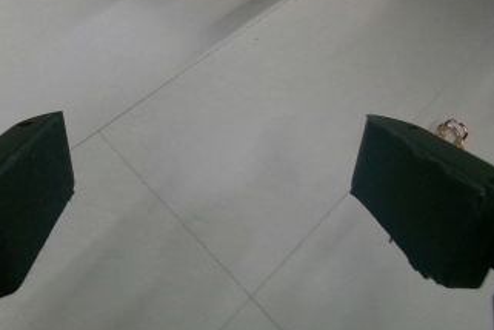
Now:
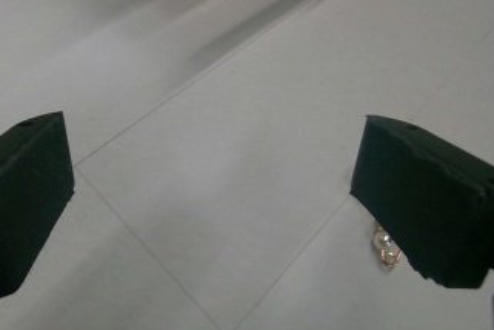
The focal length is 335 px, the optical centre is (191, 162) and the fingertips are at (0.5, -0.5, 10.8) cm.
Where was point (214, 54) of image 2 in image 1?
[237, 21]
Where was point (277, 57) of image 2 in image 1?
[302, 26]
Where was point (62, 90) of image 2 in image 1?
[84, 58]
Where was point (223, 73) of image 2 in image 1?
[247, 40]
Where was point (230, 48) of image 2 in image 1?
[253, 16]
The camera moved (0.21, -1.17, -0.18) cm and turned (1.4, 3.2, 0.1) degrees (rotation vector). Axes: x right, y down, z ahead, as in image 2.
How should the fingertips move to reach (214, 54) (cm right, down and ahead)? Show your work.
Match in image 1: (237, 21)
Lens distortion: small
Corrected for the turn = (237, 21) rotated by (-1.4, -3.2, -0.1) degrees = (217, 31)
Shift in y = 31 − 54 = -23 px
Pixels from centre = 31 − 162 = -131 px
Depth = (focal length × move down − pixels from centre × move ahead) ÷ shift = (335 × (-1.17) − (-131) × (-0.18)) ÷ (-23) = (-391.95 − 23.58) ÷ (-23) = -415.53 ÷ (-23) = 18.1 cm
Right of the camera = (x − centre x) × depth ÷ focal length = (214 − 191) × 18.1 ÷ 335 = 1.2 cm
Down from the camera = (y − centre y) × depth ÷ focal length = (54 − 162) × 18.1 ÷ 335 = -5.8 cm
Offset = (right, down, depth) − fingertips = (1.2, -5.8, 18.1) − (0.5, -0.5, 10.8) = (0.7, -5.3, 7.3) cm
If I closed now, would that point be between the fingertips? no
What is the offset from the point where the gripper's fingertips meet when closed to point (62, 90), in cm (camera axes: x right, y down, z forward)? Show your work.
Match in image 1: (84, 58)
Lens distortion: small
Corrected for the turn = (84, 58) rotated by (-1.4, -3.2, -0.1) degrees = (64, 65)
Shift in y = 65 − 90 = -25 px
Pixels from centre = 65 − 162 = -97 px
Depth = (focal length × move down − pixels from centre × move ahead) ÷ shift = (335 × (-1.17) − (-97) × (-0.18)) ÷ (-25) = (-391.95 − 17.46) ÷ (-25) = -409.41 ÷ (-25) = 16.4 cm
Right of the camera = (x − centre x) × depth ÷ focal length = (62 − 191) × 16.4 ÷ 335 = -6.3 cm
Down from the camera = (y − centre y) × depth ÷ focal length = (90 − 162) × 16.4 ÷ 335 = -3.5 cm
Offset = (right, down, depth) − fingertips = (-6.3, -3.5, 16.4) − (0.5, -0.5, 10.8) = (-6.8, -3.0, 5.6) cm
If I closed now, would that point be between the fingertips? no
